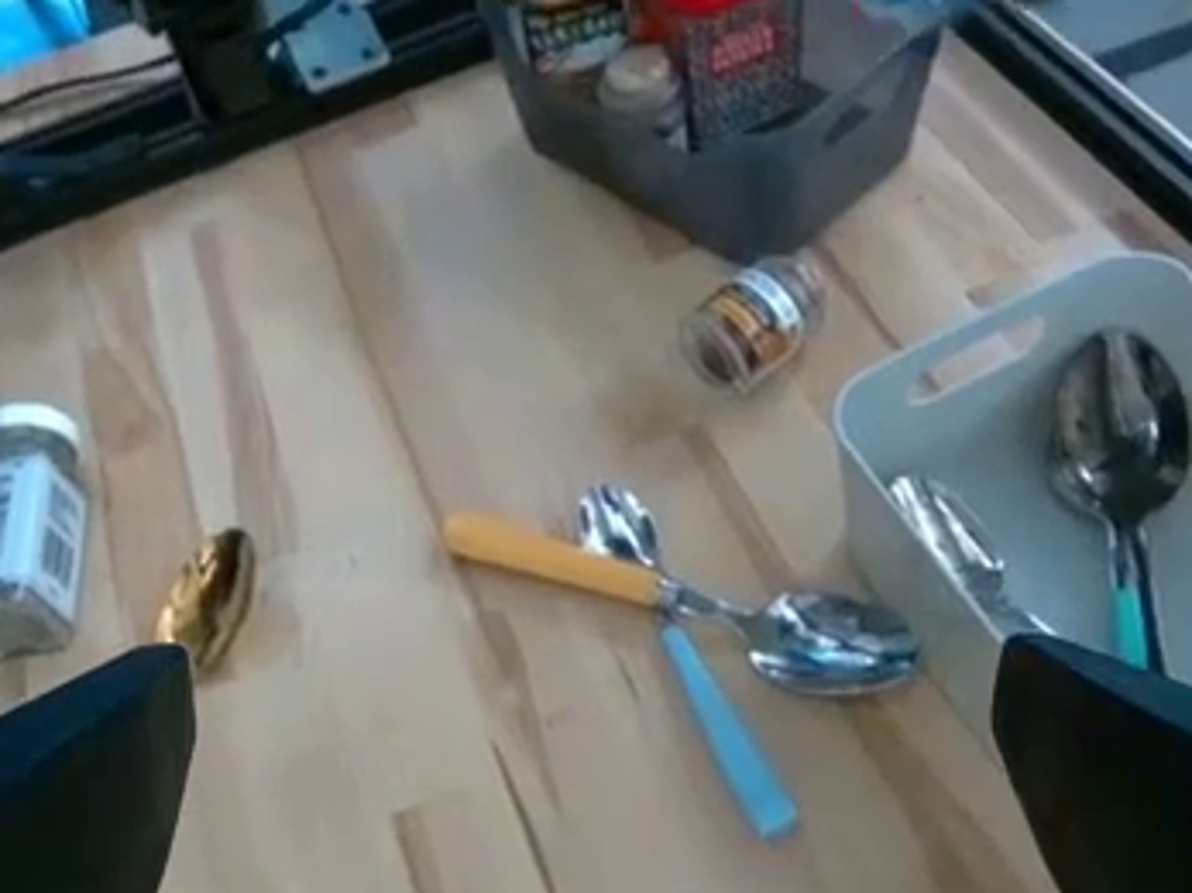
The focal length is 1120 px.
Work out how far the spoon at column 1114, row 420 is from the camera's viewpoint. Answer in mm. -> Its depth is about 390 millimeters.
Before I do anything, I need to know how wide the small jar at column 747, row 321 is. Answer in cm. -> My estimate is 4.0 centimeters.
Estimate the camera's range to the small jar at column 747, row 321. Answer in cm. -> About 45.6 centimeters.
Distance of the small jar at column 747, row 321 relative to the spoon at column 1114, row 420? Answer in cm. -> Just about 14.1 centimeters.
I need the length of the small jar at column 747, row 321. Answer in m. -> Roughly 0.063 meters.
